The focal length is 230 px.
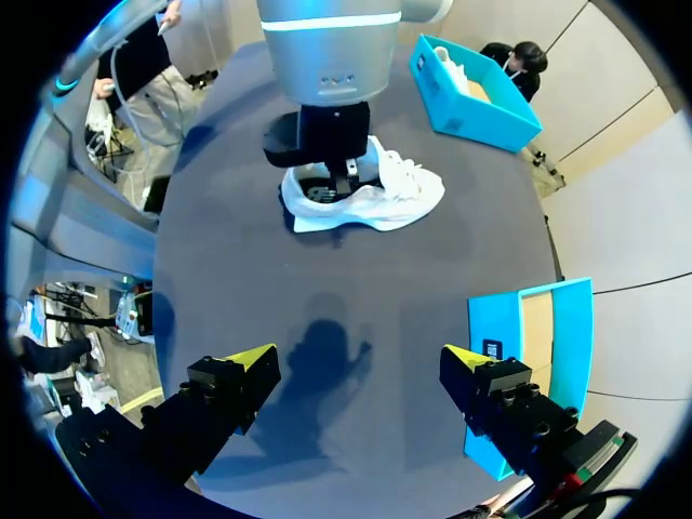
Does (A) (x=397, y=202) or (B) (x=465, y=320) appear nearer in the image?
(A) (x=397, y=202)

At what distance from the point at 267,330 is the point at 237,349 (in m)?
0.071

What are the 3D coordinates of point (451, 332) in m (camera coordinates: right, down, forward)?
(0.172, 0.125, 0.394)

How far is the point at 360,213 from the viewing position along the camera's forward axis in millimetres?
350

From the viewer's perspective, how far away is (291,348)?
351 millimetres

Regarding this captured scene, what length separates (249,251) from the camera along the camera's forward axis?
370 millimetres

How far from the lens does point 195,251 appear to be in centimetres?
35.3

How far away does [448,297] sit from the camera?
0.404m

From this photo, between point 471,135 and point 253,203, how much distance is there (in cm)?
55.1

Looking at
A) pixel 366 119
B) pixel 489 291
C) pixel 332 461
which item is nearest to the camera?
pixel 366 119

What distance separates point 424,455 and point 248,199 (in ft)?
2.071

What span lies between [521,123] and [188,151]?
2.745ft

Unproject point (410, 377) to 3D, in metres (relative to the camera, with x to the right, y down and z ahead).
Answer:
(0.090, 0.201, 0.369)

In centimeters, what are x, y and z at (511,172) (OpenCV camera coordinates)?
(42.7, -26.4, 49.8)

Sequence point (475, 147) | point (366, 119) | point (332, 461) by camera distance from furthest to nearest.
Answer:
point (475, 147)
point (332, 461)
point (366, 119)

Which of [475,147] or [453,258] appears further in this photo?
[475,147]

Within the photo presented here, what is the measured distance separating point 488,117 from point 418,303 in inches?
18.50

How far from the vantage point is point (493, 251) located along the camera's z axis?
43.9 centimetres

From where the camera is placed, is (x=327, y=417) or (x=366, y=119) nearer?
(x=366, y=119)

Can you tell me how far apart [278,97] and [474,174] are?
0.532m

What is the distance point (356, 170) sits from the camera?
237 millimetres

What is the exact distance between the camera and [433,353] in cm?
38.2

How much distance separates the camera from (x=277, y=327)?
355 mm
